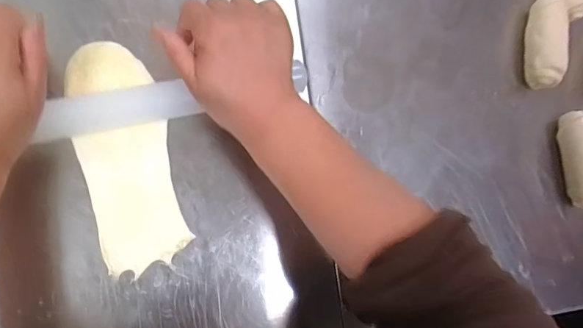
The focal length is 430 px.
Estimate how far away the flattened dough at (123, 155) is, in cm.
36.7
